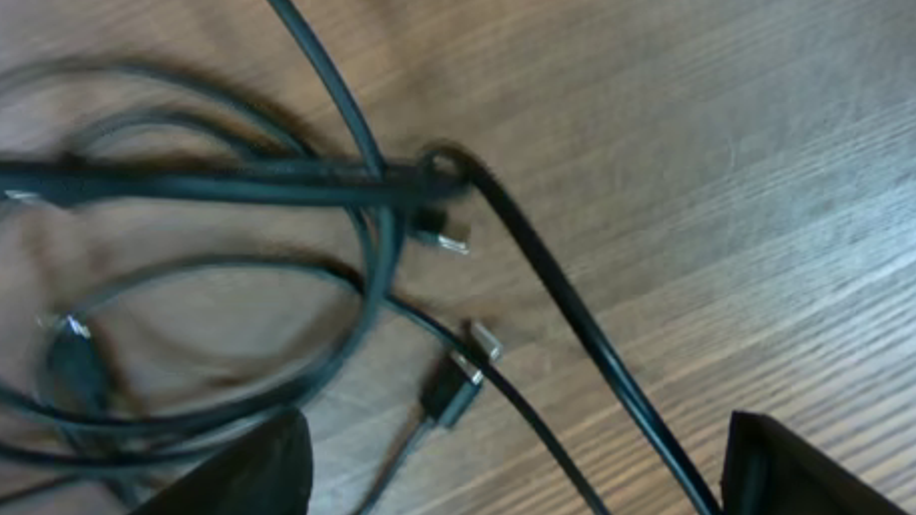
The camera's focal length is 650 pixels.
How far ahead along the tool axis is the plug located at (451, 387) from the TCP (inches)? Format: JSON
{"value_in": 3.2}
gripper has to go right for the plug located at (451, 387)? Format: JSON
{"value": false}
